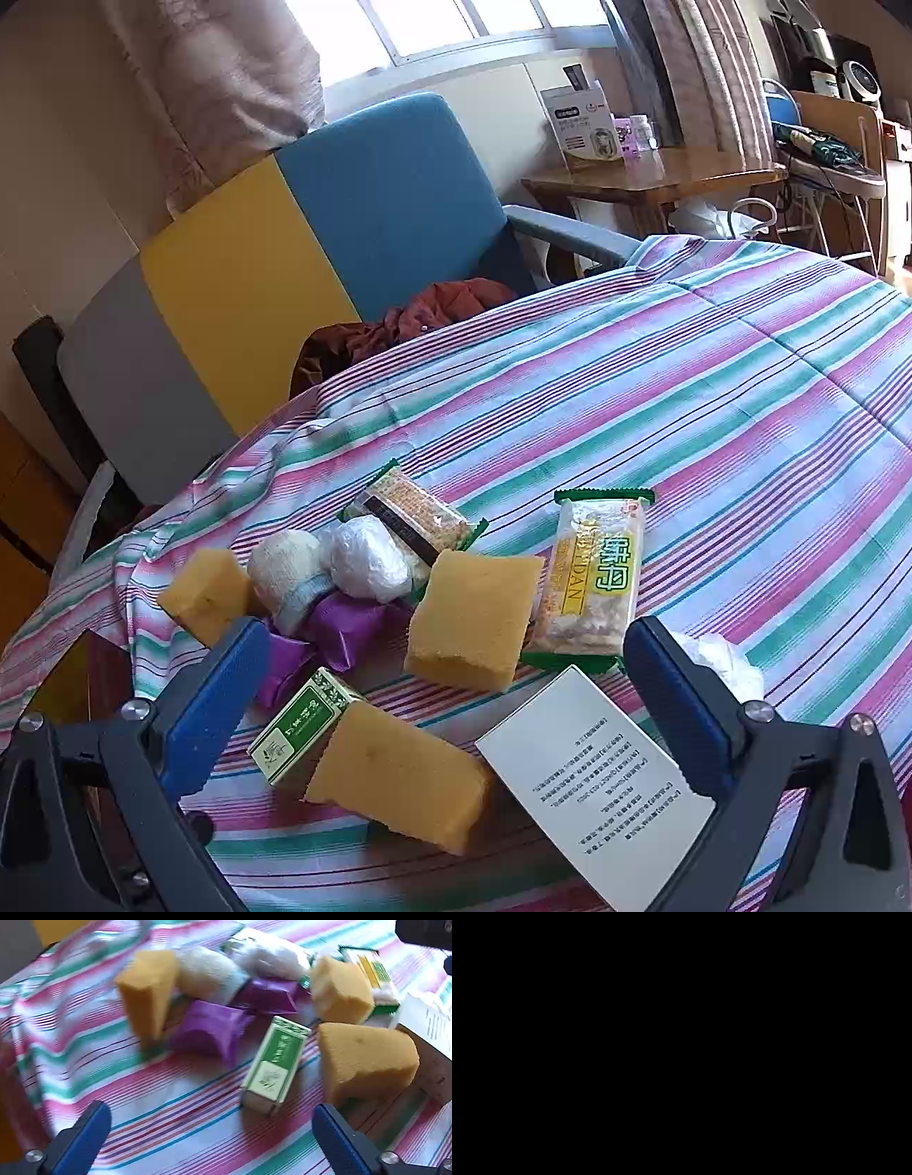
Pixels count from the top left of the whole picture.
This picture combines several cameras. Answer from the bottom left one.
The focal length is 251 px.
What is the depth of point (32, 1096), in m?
0.198
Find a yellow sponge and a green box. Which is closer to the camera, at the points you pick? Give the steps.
Yellow sponge: pixel (366, 1063), depth: about 14.6 cm
Green box: pixel (273, 1066), depth: about 17.4 cm
Compare the depths: 14.6 < 17.4
Answer: yellow sponge
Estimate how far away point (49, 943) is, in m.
0.696
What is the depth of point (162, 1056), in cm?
22.0
